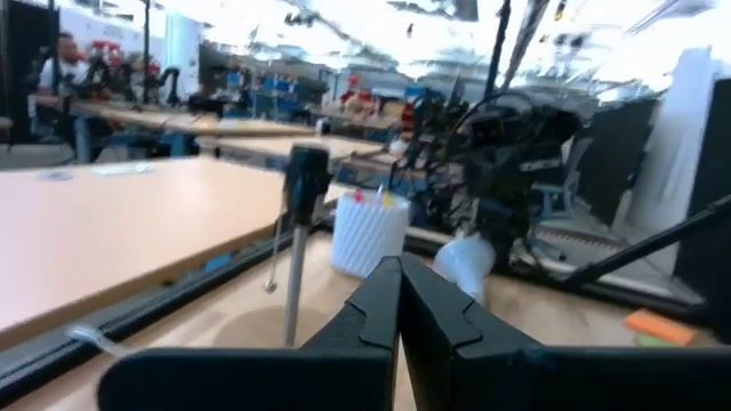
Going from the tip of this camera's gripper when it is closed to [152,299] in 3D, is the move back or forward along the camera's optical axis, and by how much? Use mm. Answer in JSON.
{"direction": "forward", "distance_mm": 315}

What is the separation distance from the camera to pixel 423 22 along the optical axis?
485.6 centimetres

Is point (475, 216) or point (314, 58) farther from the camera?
point (314, 58)

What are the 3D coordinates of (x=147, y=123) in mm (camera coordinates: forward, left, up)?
(2312, 1386, 532)

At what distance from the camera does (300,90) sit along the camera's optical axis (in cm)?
505.0

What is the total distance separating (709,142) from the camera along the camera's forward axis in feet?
8.937

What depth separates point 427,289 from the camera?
0.264 feet

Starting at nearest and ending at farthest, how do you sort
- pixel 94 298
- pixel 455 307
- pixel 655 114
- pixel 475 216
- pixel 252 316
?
pixel 455 307 → pixel 252 316 → pixel 94 298 → pixel 475 216 → pixel 655 114

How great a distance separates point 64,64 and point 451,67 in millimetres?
4131

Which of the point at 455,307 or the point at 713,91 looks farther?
the point at 713,91

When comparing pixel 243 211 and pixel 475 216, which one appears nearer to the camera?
pixel 475 216

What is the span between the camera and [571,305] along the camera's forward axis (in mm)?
613

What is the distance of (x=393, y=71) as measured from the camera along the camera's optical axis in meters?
5.080

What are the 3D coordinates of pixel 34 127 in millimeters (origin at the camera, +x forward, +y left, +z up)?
(2999, 2730, 664)

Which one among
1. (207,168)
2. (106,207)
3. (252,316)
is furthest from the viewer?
(207,168)

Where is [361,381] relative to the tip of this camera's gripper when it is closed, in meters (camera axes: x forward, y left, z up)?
(-0.075, 0.011, 0.003)

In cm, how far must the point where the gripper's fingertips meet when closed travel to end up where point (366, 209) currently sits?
44.9

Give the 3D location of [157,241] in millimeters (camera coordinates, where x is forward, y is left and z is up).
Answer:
(648, 372, -59)

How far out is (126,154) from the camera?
3106 mm

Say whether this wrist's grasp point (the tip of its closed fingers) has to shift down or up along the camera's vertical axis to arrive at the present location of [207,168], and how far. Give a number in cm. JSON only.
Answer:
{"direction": "up", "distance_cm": 16.4}

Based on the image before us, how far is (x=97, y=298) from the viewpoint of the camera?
18.61 inches

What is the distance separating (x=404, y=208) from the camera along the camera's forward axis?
1.911 feet

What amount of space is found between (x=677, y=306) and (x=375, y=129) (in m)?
4.192

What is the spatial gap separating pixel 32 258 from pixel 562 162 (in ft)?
2.486

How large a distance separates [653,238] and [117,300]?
0.823m

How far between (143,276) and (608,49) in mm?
5283

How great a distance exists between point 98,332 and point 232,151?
195.3 centimetres
